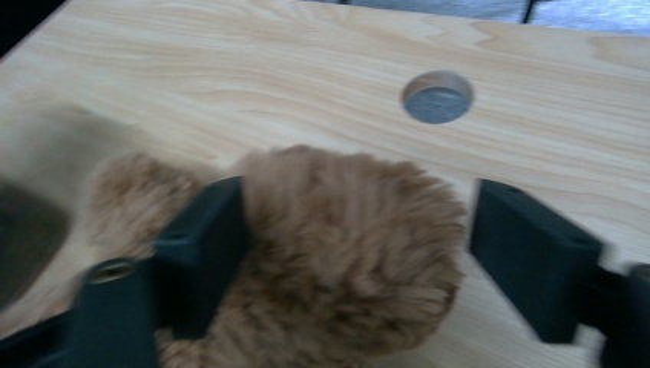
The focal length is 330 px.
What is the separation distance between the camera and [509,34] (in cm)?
24.8

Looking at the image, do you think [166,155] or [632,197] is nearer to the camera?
[632,197]

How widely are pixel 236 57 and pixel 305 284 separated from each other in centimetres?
28.2

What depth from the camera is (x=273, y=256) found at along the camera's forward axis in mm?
93

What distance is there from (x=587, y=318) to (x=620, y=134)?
185 mm

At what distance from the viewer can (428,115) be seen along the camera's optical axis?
0.759 ft

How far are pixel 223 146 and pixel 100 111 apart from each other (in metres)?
0.164

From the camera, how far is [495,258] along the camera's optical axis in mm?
86

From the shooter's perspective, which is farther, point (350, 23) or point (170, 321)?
point (350, 23)

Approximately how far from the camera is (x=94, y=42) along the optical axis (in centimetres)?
40.5

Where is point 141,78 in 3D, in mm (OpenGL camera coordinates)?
(-187, 107, -340)

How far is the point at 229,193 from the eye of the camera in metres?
0.084

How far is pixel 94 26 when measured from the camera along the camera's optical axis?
0.425m

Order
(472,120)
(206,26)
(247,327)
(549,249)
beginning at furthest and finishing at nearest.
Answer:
(206,26), (472,120), (247,327), (549,249)

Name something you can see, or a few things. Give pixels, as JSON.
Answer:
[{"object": "bear", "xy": [345, 230]}]

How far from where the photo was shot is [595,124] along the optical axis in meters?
0.199

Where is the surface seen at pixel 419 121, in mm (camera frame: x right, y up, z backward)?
(66, 43, -230)

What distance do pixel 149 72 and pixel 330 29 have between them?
0.191 m
